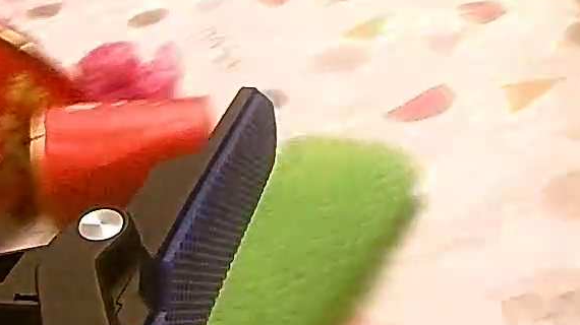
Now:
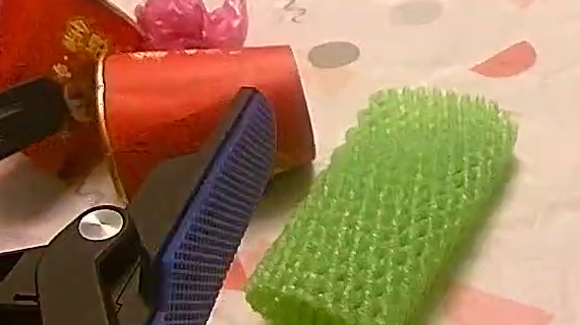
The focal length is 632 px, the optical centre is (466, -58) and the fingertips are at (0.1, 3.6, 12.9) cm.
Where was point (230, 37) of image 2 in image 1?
[160, 88]
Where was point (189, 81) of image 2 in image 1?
[118, 130]
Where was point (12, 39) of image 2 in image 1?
out of view
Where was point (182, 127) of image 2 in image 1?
[107, 172]
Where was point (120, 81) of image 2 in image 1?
[56, 131]
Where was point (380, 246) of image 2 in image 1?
[278, 279]
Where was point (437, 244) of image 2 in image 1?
[332, 278]
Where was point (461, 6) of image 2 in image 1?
[384, 53]
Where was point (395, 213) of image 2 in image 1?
[293, 250]
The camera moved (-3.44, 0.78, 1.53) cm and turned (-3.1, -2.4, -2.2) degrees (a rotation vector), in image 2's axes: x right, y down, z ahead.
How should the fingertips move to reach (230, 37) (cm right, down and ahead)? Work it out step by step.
Match in image 1: (160, 88)
Lens distortion: too large to triangulate
Depth ~ 30.5 cm
Right of the camera ~ -12.1 cm
Down from the camera ~ 4.9 cm
Offset = (right, down, depth) - fingertips = (-12.1, 4.9, 30.5) - (0.1, 3.6, 12.9) = (-12.2, 1.3, 17.6) cm
Between the fingers? no
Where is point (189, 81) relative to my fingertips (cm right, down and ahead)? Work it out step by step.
Match in image 1: (118, 130)
Lens distortion: too large to triangulate
Depth ~ 22.3 cm
Right of the camera ~ -10.7 cm
Down from the camera ~ 5.4 cm
Offset = (right, down, depth) - fingertips = (-10.7, 5.4, 22.3) - (0.1, 3.6, 12.9) = (-10.8, 1.8, 9.4) cm
Between the fingers? no
